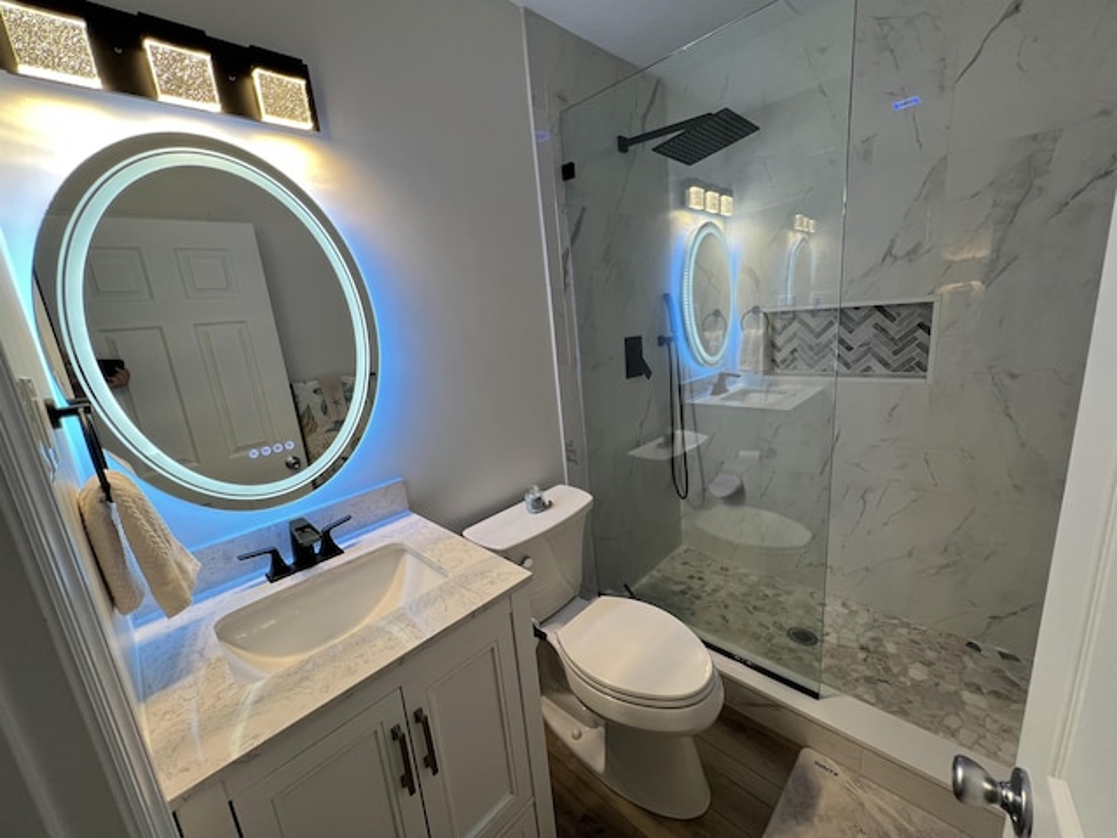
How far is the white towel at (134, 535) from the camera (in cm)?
73.7
